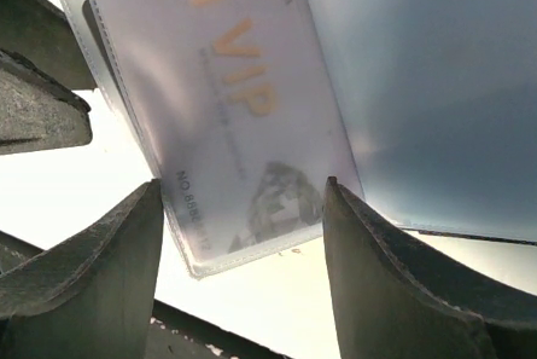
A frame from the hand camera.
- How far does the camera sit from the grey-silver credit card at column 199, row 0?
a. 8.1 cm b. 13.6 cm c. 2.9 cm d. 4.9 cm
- b
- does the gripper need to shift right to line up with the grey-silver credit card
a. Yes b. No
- b
